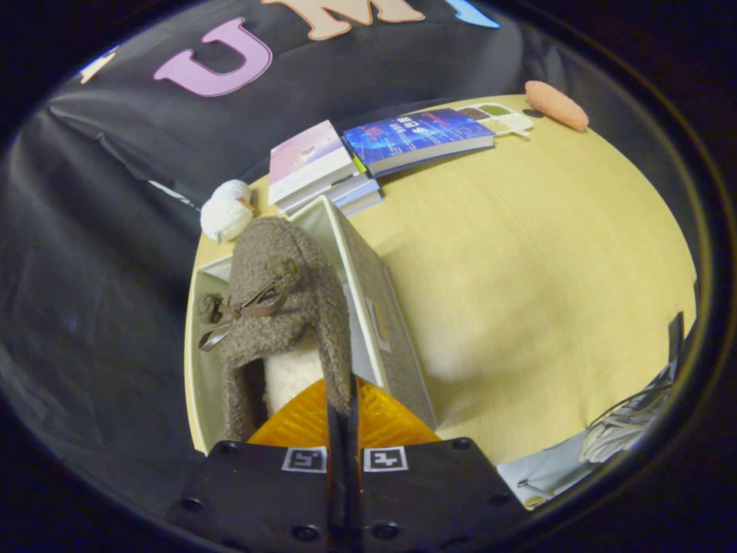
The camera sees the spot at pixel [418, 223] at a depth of thirty-six centimetres.
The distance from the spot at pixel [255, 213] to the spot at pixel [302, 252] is forty-eight centimetres.
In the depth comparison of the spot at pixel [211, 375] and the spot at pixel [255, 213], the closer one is the spot at pixel [211, 375].
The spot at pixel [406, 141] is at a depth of thirty-seven centimetres.
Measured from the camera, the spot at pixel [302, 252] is fourteen centimetres away.
